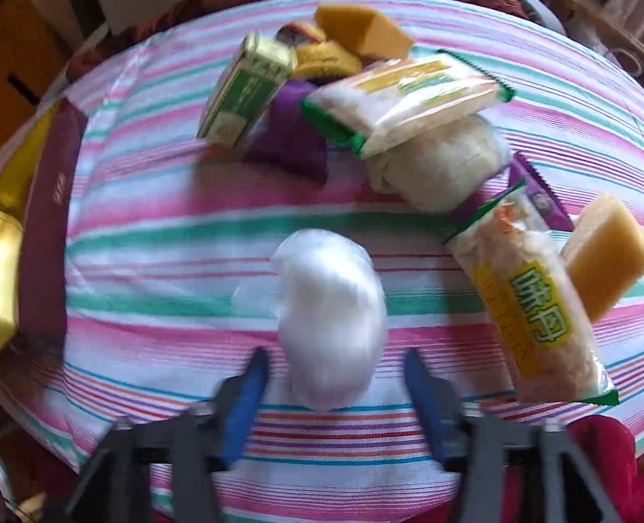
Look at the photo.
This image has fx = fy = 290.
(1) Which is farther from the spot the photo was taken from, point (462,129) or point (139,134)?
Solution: point (139,134)
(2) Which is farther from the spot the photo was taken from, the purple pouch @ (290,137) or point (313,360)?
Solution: the purple pouch @ (290,137)
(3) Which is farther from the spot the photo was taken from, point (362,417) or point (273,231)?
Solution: point (273,231)
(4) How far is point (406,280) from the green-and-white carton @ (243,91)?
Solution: 0.136 m
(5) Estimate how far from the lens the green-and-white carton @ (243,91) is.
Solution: 0.134 m
